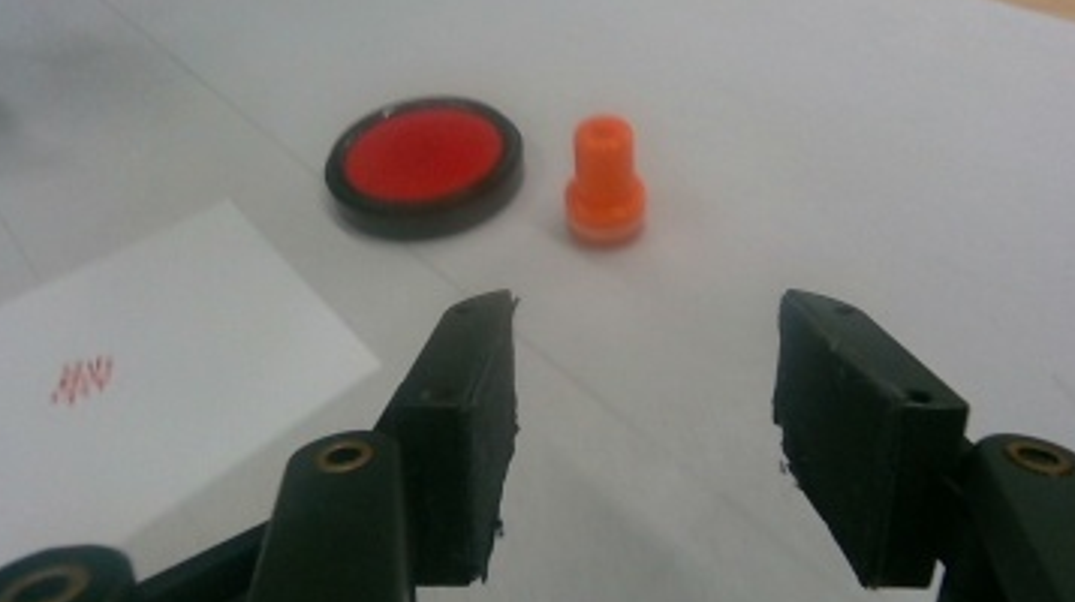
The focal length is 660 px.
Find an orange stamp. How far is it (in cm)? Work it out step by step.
Pixel: (606, 176)
Opposite edges: (606, 115), (606, 245)
Apparent span = 245 - 115 = 130 px
Real span ≈ 4.0 cm
Depth = focal length · real span / apparent span = 660 · 4.0 / 130 = 20.3 cm
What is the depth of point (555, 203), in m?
0.229
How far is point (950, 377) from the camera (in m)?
0.176
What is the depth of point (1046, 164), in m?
0.235
